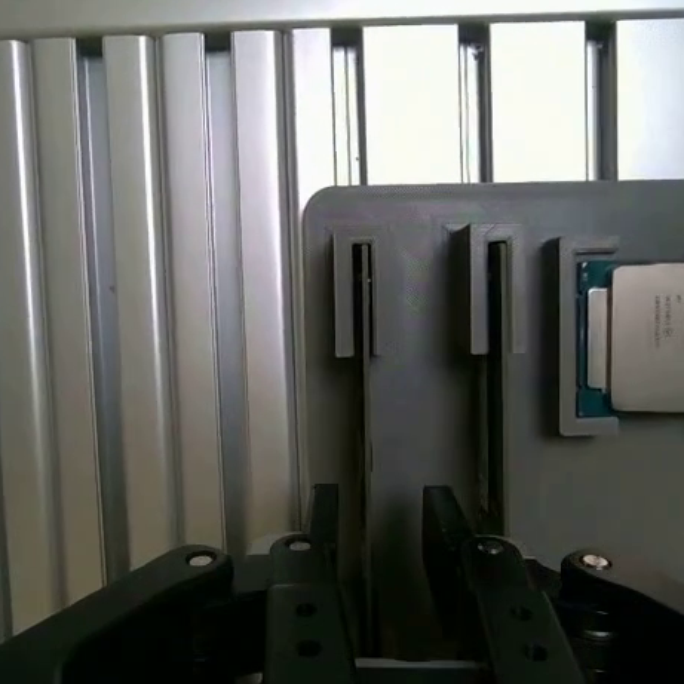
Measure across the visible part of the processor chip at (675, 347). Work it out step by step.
Real span ≈ 4.2 cm
Opposite edges: (675, 264), (675, 411)
Span in pixels = 411 − 264 = 147 px
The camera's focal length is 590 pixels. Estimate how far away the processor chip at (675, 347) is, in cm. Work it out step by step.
Distance = focal length × real span ÷ span in pixels = 590 × 4.2 ÷ 147 = 16.9 cm
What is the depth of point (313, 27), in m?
0.186
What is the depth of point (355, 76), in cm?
18.8
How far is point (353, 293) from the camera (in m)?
0.169
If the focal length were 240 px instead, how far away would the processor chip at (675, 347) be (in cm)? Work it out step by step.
Distance = focal length × real span ÷ span in pixels = 240 × 4.2 ÷ 147 = 6.9 cm
